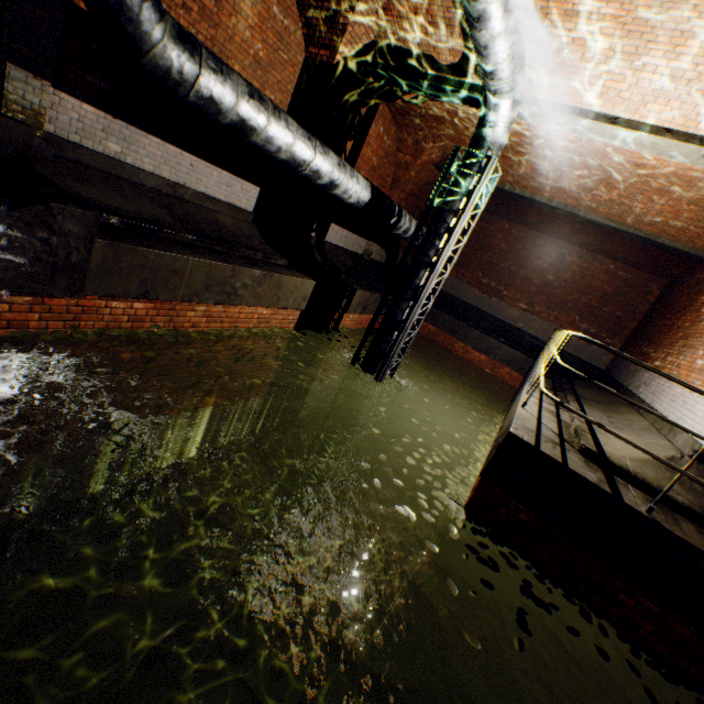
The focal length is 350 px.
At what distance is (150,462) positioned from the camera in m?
6.55

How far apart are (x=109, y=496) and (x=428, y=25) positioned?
9.36 meters

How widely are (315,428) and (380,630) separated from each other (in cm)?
634

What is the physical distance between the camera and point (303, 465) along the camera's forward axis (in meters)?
8.30

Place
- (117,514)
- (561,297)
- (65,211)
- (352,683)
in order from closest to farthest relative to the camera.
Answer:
1. (65,211)
2. (352,683)
3. (117,514)
4. (561,297)

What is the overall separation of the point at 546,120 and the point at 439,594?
7.68 m

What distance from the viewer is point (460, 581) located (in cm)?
458

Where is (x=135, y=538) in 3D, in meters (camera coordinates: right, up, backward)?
(-3.67, -3.17, -5.98)

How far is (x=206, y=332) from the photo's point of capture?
587cm

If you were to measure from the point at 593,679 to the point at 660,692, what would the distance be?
589mm

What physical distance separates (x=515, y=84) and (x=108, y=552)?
9.65 meters

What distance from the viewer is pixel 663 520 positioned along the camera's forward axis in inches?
143

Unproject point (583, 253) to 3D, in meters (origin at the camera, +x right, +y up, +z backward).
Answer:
(9.12, 3.88, -13.86)

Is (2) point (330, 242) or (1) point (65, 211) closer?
(1) point (65, 211)

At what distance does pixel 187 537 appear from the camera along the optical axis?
257 inches

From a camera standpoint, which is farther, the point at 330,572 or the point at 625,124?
the point at 330,572

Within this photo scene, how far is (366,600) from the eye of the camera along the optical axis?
21.4ft

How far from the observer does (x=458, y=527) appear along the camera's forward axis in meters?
4.55

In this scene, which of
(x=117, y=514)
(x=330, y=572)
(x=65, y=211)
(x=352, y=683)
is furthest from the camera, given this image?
(x=330, y=572)

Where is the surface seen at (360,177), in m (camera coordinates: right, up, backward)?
(0.15, 3.23, -6.52)

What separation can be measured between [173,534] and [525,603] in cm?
573

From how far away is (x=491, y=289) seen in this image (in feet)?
51.1

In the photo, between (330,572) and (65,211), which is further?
(330,572)
